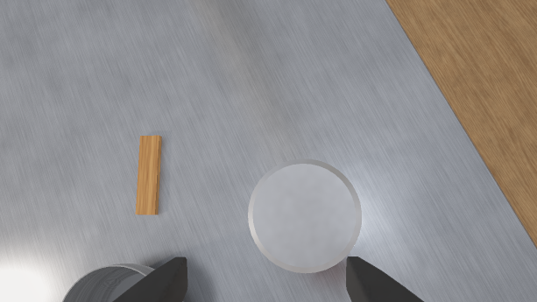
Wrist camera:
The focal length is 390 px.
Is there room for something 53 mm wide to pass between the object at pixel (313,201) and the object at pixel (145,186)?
yes
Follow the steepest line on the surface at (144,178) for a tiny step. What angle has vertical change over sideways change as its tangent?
0°
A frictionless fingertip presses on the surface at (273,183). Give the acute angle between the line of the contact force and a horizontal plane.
90°
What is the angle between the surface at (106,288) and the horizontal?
66°
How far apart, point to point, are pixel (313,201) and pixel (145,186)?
198 mm
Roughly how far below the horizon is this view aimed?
77°
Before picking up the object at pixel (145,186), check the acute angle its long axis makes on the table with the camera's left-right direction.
90°
